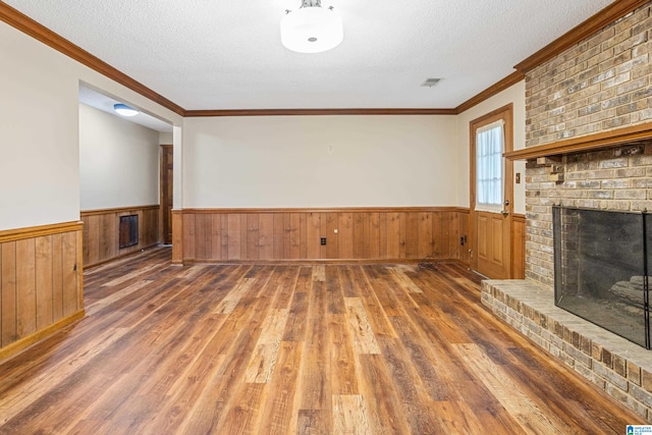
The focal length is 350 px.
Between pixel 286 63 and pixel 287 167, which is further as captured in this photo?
pixel 287 167

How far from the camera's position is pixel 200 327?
290 cm

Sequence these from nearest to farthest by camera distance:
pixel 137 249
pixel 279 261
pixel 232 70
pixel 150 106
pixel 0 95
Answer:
pixel 0 95 < pixel 232 70 < pixel 150 106 < pixel 279 261 < pixel 137 249

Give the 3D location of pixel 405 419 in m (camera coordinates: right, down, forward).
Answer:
(0.39, 0.98, 1.71)

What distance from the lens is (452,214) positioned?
5.52m

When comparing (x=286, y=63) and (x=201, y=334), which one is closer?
(x=201, y=334)

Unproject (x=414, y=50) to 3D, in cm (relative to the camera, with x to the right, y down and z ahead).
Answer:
(80, -151, 319)

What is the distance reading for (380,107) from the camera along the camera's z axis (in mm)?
5293

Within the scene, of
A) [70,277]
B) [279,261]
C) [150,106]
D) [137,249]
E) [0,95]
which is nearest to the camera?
[0,95]

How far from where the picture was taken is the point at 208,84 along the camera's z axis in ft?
13.5

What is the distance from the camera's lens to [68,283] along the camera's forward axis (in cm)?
302

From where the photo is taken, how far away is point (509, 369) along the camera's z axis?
2182 millimetres

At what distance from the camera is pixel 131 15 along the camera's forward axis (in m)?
2.54

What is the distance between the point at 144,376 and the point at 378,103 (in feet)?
14.2

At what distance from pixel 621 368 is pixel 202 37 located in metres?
3.56

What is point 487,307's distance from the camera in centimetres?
330

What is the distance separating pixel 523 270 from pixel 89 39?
4.63 m

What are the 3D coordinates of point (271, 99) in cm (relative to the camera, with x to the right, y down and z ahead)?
(-74, -161, 479)

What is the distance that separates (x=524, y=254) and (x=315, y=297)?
7.43 feet

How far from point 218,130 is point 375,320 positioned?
3939 mm

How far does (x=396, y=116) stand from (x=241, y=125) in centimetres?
241

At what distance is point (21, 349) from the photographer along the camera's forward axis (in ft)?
8.14

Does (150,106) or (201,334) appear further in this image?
(150,106)
